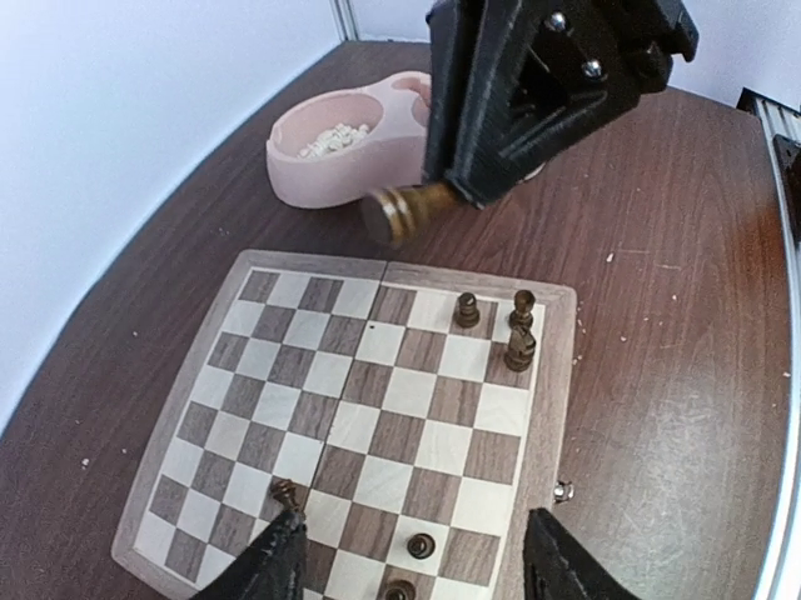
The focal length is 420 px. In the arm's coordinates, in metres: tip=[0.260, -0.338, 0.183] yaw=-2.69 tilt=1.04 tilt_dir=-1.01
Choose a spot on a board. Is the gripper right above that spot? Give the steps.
Board: pixel (332, 378)
Where the gripper would land: (462, 551)
Gap right in the picture ≈ -0.083 m
Gap up in the picture ≈ 0.113 m
Picture right, in the arm's axes = (cos(yaw), sin(yaw)) = (cos(-2.69), sin(-2.69)) = (-0.900, -0.436)
Picture up, in the arm's axes = (-sin(yaw), cos(yaw)) = (0.436, -0.900)
Move = gap right · picture right + gap up · picture up = -0.083 · (-0.900, -0.436) + 0.113 · (0.436, -0.900) = (0.124, -0.066) m
Target = tip + move = (0.260, -0.338) + (0.124, -0.066) = (0.384, -0.404) m
Distance to move = √(0.124² + (-0.066)²) = 0.140 m
Lined up (within 0.02 m)? 0.140 ≥ 0.02, so no
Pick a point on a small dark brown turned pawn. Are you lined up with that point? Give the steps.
Small dark brown turned pawn: pixel (468, 313)
Where the gripper would land: (462, 551)
Gap right in the picture ≈ 0.011 m
Gap up in the picture ≈ 0.147 m
Picture right, in the arm's axes = (cos(yaw), sin(yaw)) = (cos(-2.69), sin(-2.69)) = (-0.900, -0.436)
Picture up, in the arm's axes = (-sin(yaw), cos(yaw)) = (0.436, -0.900)
Move = gap right · picture right + gap up · picture up = 0.011 · (-0.900, -0.436) + 0.147 · (0.436, -0.900) = (0.054, -0.137) m
Target = tip + move = (0.260, -0.338) + (0.054, -0.137) = (0.314, -0.475) m
Distance to move = √(0.054² + (-0.137)²) = 0.147 m
Lined up (within 0.02 m)? 0.147 ≥ 0.02, so no
